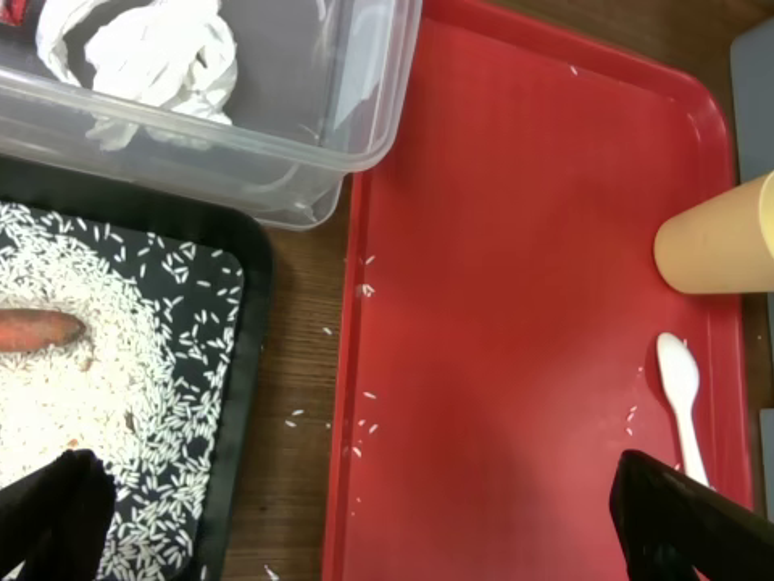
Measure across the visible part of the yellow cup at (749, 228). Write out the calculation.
Actual span ~ 6.6 cm
Edges: (747, 183), (754, 291)
Apparent span = sqrt((754 - 747)**2 + (291 - 183)**2) = 108 px
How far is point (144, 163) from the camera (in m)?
0.23
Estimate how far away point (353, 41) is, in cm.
28.8
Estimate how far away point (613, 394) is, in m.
0.34
